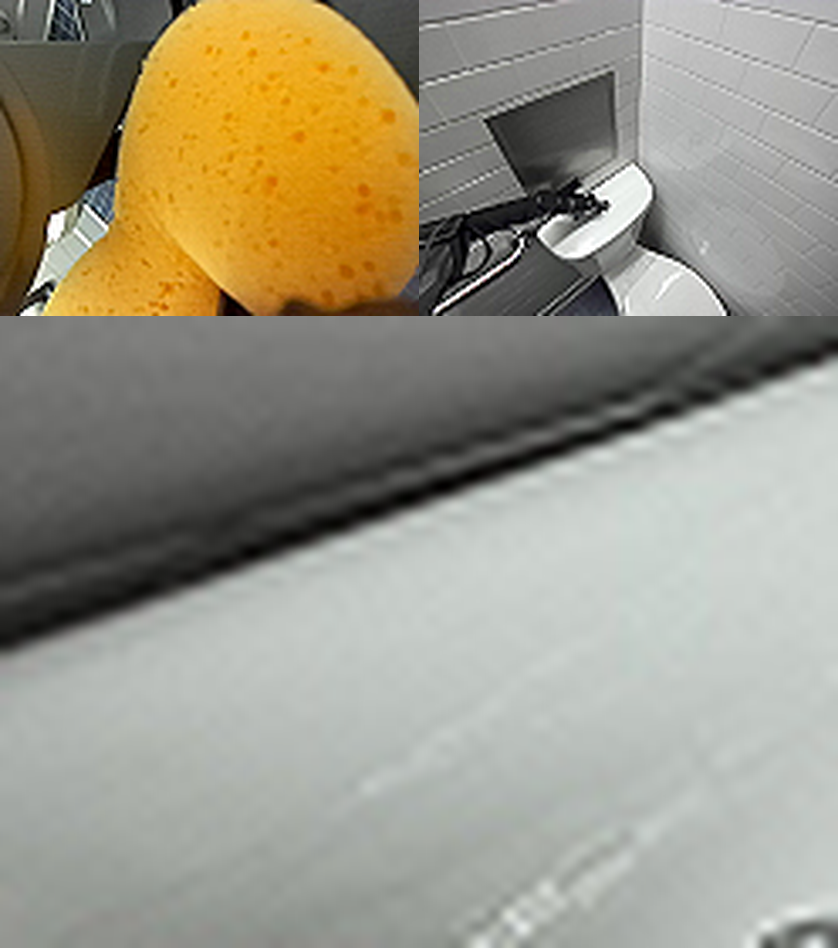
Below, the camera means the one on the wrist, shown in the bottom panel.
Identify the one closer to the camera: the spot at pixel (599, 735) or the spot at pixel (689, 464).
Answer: the spot at pixel (599, 735)
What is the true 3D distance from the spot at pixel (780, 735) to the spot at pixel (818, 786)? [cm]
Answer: 0.9 cm
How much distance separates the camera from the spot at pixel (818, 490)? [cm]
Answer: 16.8 cm
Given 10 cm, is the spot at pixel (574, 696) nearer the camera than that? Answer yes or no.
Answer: no
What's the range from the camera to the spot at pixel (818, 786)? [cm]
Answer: 14.6 cm
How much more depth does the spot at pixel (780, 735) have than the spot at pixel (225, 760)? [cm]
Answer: 3.5 cm
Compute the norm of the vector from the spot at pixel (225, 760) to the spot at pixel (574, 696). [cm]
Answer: 4.1 cm
